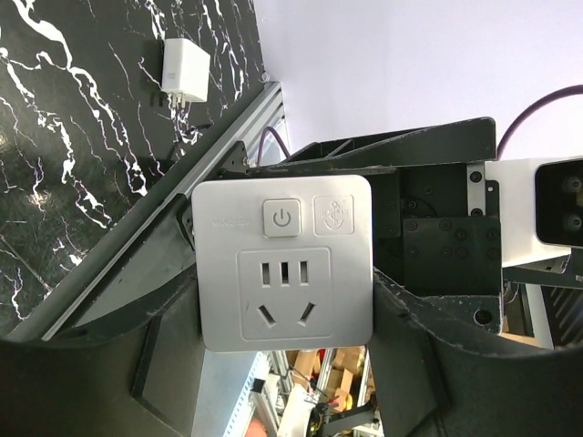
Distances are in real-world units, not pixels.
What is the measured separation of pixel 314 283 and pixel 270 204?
30mm

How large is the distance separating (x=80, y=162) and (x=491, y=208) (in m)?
0.326

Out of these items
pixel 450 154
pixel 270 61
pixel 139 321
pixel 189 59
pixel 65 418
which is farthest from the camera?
pixel 270 61

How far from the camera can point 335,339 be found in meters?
0.119

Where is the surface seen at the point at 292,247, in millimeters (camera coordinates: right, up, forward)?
(0, -8, 115)

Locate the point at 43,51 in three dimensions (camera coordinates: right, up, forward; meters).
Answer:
(-0.194, 0.132, 0.273)

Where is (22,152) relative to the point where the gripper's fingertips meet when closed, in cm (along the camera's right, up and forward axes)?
(-20.3, 7.2, 11.7)

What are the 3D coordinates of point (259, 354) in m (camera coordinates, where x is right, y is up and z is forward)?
(-0.077, -0.303, 0.808)

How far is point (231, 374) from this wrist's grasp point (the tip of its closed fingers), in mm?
599

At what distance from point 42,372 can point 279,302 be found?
0.249ft

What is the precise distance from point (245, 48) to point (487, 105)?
17.20 inches

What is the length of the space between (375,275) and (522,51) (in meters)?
0.622

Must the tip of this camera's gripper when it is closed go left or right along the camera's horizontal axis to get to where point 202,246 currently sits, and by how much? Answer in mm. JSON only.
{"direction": "left", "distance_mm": 27}

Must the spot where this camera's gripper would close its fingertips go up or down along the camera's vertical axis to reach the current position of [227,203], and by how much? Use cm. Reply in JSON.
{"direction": "up", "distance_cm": 2.5}

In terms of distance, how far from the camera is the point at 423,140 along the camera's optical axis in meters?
0.175

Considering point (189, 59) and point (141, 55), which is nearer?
point (141, 55)

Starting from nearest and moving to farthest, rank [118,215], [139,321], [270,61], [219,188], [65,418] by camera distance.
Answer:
[65,418] → [139,321] → [219,188] → [118,215] → [270,61]

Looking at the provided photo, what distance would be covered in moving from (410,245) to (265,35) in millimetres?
607

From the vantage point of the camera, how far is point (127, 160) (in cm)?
36.9

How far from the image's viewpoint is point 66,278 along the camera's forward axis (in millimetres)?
320

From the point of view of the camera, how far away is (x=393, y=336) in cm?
10.3

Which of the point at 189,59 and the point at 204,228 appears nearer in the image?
the point at 204,228

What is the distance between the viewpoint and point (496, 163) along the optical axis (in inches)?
7.79

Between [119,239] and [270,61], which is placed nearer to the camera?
[119,239]

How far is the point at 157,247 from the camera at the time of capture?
1.399 ft

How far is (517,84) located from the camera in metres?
0.594

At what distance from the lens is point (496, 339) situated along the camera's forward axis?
0.070m
